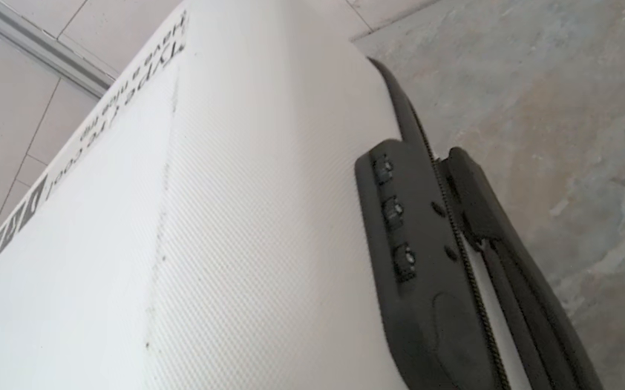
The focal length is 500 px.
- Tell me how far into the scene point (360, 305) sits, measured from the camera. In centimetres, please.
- 11.1 centimetres
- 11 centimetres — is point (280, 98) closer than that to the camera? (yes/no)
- No
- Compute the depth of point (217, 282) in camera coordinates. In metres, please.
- 0.105 metres
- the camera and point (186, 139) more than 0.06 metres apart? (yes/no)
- Yes
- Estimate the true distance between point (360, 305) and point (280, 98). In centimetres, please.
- 6.4 centimetres
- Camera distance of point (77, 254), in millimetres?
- 164 millimetres
